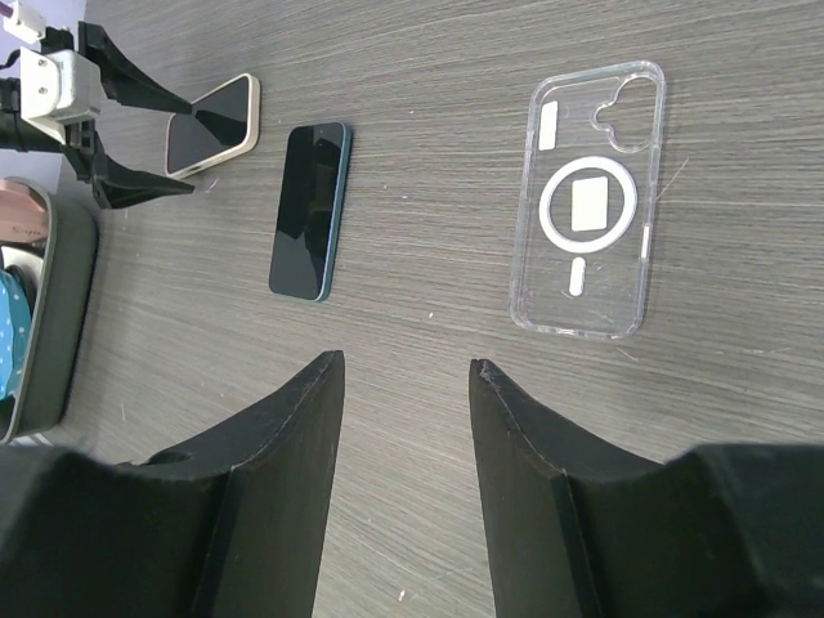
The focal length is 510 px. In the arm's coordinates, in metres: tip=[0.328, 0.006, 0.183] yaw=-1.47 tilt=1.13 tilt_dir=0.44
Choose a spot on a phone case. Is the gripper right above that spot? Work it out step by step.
Phone case: at (587, 189)
Going straight down, the gripper lands at: (579, 376)
Gap right in the image ~ 0.012 m
Gap up in the image ~ 0.106 m
Image right, in the arm's axes = (cos(yaw), sin(yaw)) = (cos(-1.47), sin(-1.47)) = (0.101, -0.995)
Image up, in the arm's axes = (-sin(yaw), cos(yaw)) = (0.995, 0.101)
Move = gap right * image right + gap up * image up = 0.012 * (0.101, -0.995) + 0.106 * (0.995, 0.101) = (0.107, -0.001) m
Target = tip + move = (0.328, 0.006) + (0.107, -0.001) = (0.435, 0.005) m
Length of the move = sqrt(0.107**2 + (-0.001)**2) = 0.107 m
Lined up (within 0.02 m)? 0.107 >= 0.02, so no
